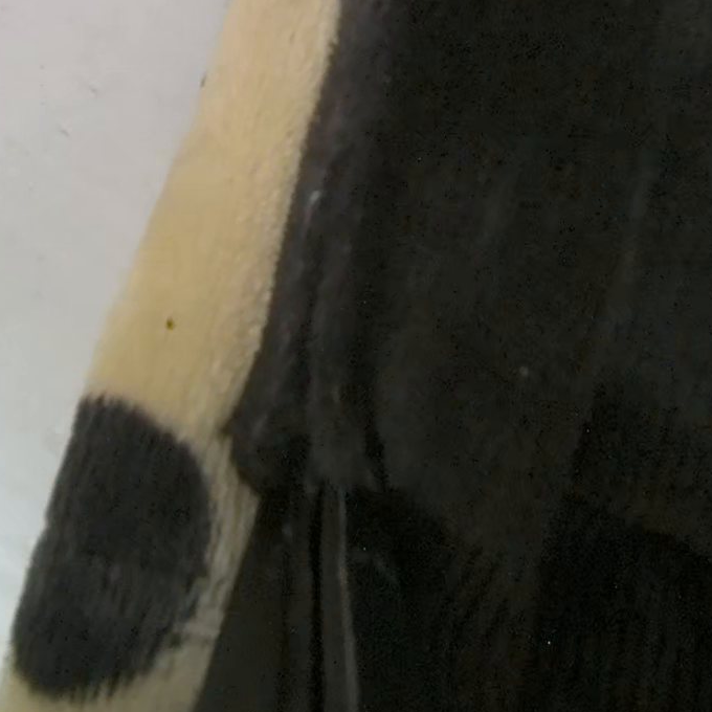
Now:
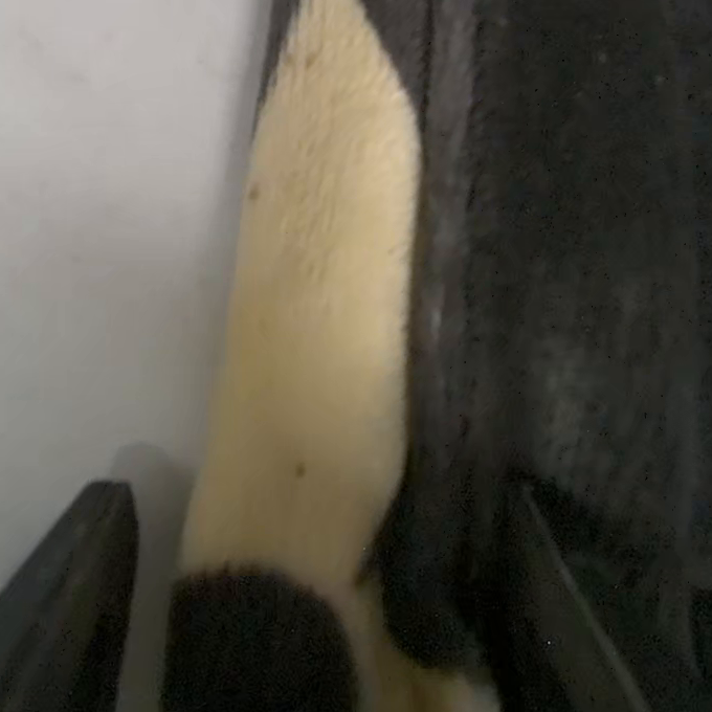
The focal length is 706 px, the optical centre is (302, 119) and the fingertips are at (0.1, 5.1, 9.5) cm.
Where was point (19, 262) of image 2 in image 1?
[17, 131]
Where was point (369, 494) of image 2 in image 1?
[238, 357]
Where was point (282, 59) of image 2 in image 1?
out of view
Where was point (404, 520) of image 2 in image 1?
[257, 388]
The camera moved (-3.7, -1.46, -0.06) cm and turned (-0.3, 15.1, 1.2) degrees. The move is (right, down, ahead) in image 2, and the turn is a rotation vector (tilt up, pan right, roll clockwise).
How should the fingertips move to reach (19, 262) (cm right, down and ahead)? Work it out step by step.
Match in image 1: (17, 131)
Lens distortion: small
With the camera's turn undone = (17, 131) rotated by (0.3, -15.1, -1.2) degrees = (-231, 138)
Parallax in x = -231 − 19 = -250 px
Pixels from centre = -231 − 302 = -533 px
Depth = (focal length × move right − pixels from centre × move ahead) / parallax = (706 × (-3.7) − (-533) × (-0.06)) / (-250) = (-2612.2 − 31.98) / (-250) = -2644.18 / (-250) = 10.6 cm
Right of the camera ≈ -4.3 cm
Down from the camera ≈ 2.0 cm
Offset = (right, down, depth) − fingertips = (-4.3, 2.0, 10.6) − (0.1, 5.1, 9.5) = (-4.4, -3.1, 1.1) cm
Between the fingers? no
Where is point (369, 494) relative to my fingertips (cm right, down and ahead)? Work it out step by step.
Match in image 1: (238, 357)
Lens distortion: small
With the camera's turn undone = (238, 357) rotated by (0.3, -15.1, -1.2) degrees = (47, 371)
Parallax in x = 47 − 369 = -322 px
Pixels from centre = 47 − 302 = -255 px
Depth = (focal length × move right − pixels from centre × move ahead) / parallax = (706 × (-3.7) − (-255) × (-0.06)) / (-322) = (-2612.2 − 15.3) / (-322) = -2627.5 / (-322) = 8.2 cm
Right of the camera ≈ 0.8 cm
Down from the camera ≈ 4.0 cm
Offset = (right, down, depth) − fingertips = (0.8, 4.0, 8.2) − (0.1, 5.1, 9.5) = (0.7, -1.1, -1.3) cm
Between the fingers? maybe
